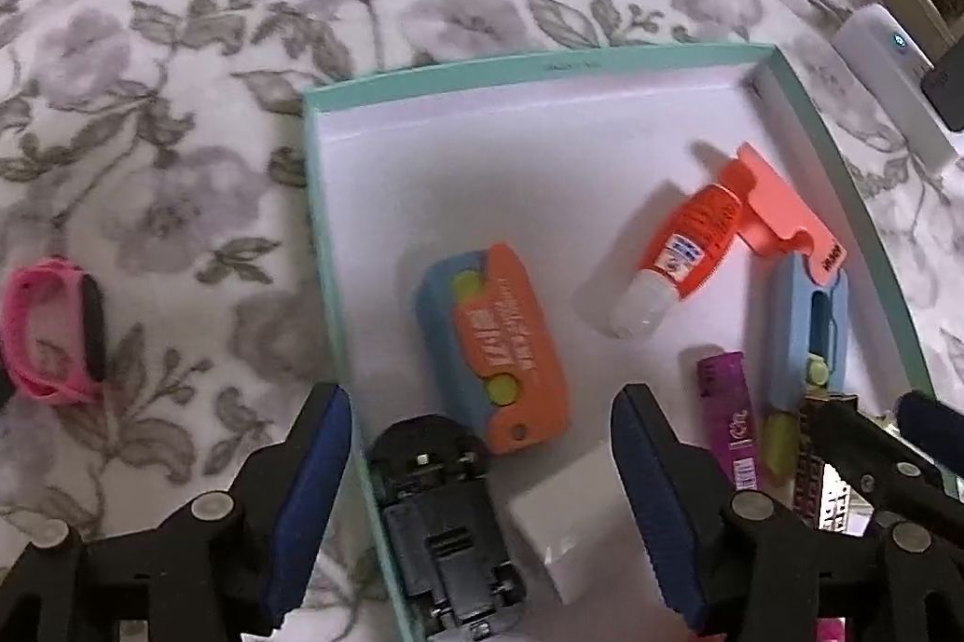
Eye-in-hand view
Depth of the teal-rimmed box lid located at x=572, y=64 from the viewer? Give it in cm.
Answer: From the lens, the teal-rimmed box lid located at x=572, y=64 is about 23.8 cm away.
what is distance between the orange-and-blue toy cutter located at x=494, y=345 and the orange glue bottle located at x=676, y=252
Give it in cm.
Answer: In the real scene, the orange-and-blue toy cutter located at x=494, y=345 and the orange glue bottle located at x=676, y=252 are separated by 7.9 cm, point to point.
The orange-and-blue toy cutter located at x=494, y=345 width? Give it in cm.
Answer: To grasp the orange-and-blue toy cutter located at x=494, y=345, the gripper must open about 4.1 cm.
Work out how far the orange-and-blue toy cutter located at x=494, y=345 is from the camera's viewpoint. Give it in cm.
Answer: The orange-and-blue toy cutter located at x=494, y=345 sits 18.5 cm from the camera.
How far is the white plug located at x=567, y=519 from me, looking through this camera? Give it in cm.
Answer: From where the picture was taken, the white plug located at x=567, y=519 is about 15.9 cm away.
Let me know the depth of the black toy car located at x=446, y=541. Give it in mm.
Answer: The black toy car located at x=446, y=541 has a depth from the camera of 155 mm.
